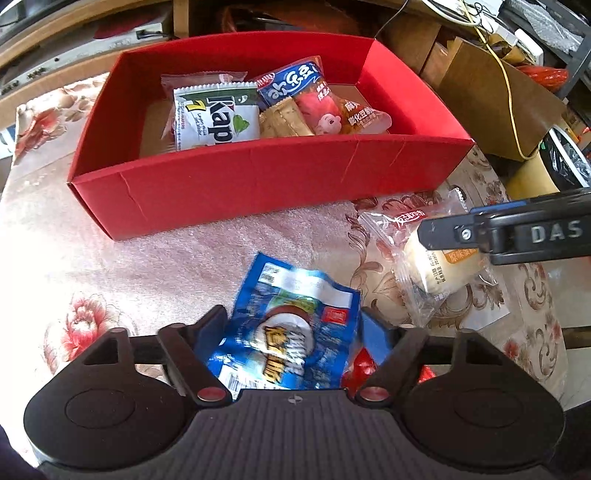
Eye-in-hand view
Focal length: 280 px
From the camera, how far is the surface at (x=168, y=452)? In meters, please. Depth: 0.038 m.
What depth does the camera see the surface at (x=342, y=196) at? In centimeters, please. Its depth is about 20.2 cm.
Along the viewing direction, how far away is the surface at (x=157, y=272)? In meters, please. That's 0.165 m.
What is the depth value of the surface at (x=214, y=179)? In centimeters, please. It's 14.7 cm away.
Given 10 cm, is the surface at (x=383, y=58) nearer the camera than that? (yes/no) No.
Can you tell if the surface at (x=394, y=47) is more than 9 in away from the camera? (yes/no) Yes.
